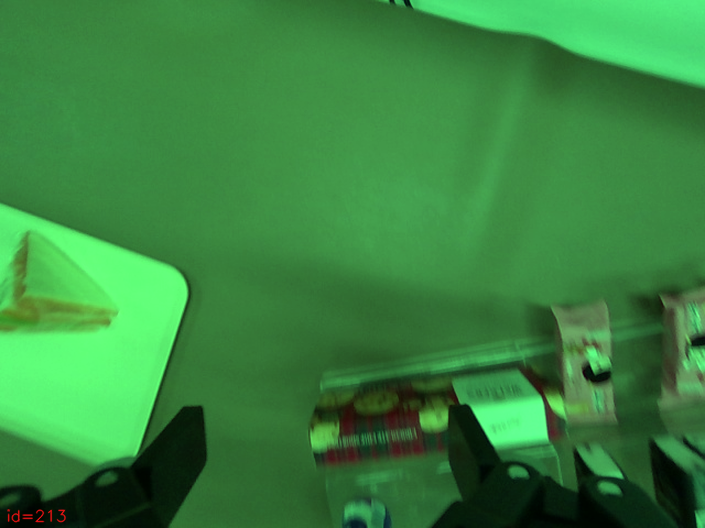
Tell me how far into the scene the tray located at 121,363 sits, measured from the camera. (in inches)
20.8 inches

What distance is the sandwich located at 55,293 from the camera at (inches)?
18.1 inches

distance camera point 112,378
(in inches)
20.8 inches

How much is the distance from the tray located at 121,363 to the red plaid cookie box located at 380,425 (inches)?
13.6 inches

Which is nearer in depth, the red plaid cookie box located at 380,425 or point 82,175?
the red plaid cookie box located at 380,425

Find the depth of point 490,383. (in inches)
17.0 inches

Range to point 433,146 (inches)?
19.3 inches

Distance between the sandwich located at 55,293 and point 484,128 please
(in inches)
20.2 inches

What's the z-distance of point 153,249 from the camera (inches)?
20.4 inches

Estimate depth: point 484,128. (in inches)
19.1 inches

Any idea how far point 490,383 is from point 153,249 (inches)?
16.5 inches

